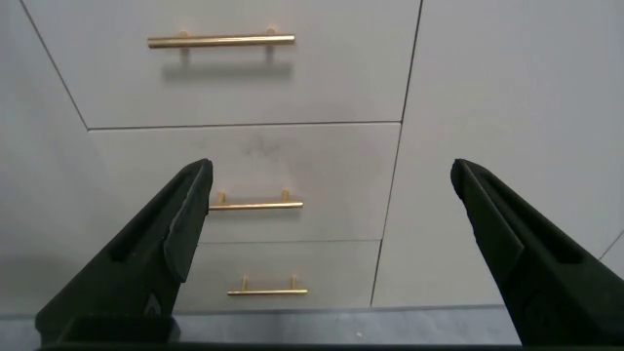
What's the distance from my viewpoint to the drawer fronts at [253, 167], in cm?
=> around 44 centimetres
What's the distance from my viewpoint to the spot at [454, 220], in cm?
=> around 53 centimetres
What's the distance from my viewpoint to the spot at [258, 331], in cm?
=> around 76 centimetres
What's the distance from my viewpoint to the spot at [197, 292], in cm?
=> around 66 centimetres
